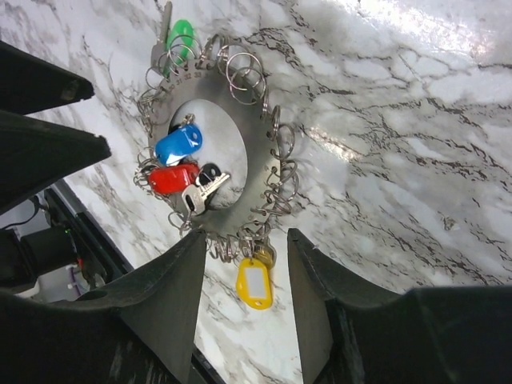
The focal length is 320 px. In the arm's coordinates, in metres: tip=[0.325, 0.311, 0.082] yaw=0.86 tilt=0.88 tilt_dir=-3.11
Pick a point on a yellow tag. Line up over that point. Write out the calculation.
Yellow tag: pixel (253, 282)
Spot straight below the gripper: (314, 202)
Gap right in the image ≈ -0.046 m
Gap up in the image ≈ -0.071 m
Image right, in the arm's axes = (cos(yaw), sin(yaw)) = (cos(0.86), sin(0.86)) = (0.652, 0.758)
Image up, in the arm's axes = (-sin(yaw), cos(yaw)) = (-0.758, 0.652)
Move = gap right × image right + gap up × image up = -0.046 × (0.652, 0.758) + (-0.071) × (-0.758, 0.652) = (0.024, -0.081) m
Target = tip + move = (0.325, 0.311) + (0.024, -0.081) = (0.349, 0.230) m
Distance to move = √(0.024² + (-0.081)²) = 0.084 m
Lined up before moving (within 0.02 m)? 0.084 ≥ 0.02, so no
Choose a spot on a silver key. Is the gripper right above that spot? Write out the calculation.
Silver key: pixel (194, 196)
Spot straight below the gripper: (314, 202)
Gap right in the image ≈ -0.102 m
Gap up in the image ≈ -0.012 m
Image right, in the arm's axes = (cos(yaw), sin(yaw)) = (cos(0.86), sin(0.86)) = (0.652, 0.758)
Image up, in the arm's axes = (-sin(yaw), cos(yaw)) = (-0.758, 0.652)
Move = gap right × image right + gap up × image up = -0.102 × (0.652, 0.758) + (-0.012) × (-0.758, 0.652) = (-0.057, -0.085) m
Target = tip + move = (0.325, 0.311) + (-0.057, -0.085) = (0.268, 0.226) m
Distance to move = √((-0.057)² + (-0.085)²) = 0.102 m
Lined up (within 0.02 m)? 0.102 ≥ 0.02, so no
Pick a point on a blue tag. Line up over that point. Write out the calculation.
Blue tag: pixel (184, 142)
Spot straight below the gripper: (314, 202)
Gap right in the image ≈ -0.112 m
Gap up in the image ≈ 0.032 m
Image right, in the arm's axes = (cos(yaw), sin(yaw)) = (cos(0.86), sin(0.86)) = (0.652, 0.758)
Image up, in the arm's axes = (-sin(yaw), cos(yaw)) = (-0.758, 0.652)
Move = gap right × image right + gap up × image up = -0.112 × (0.652, 0.758) + 0.032 × (-0.758, 0.652) = (-0.097, -0.064) m
Target = tip + move = (0.325, 0.311) + (-0.097, -0.064) = (0.228, 0.247) m
Distance to move = √((-0.097)² + (-0.064)²) = 0.116 m
Lined up before moving (within 0.02 m)? 0.116 ≥ 0.02, so no
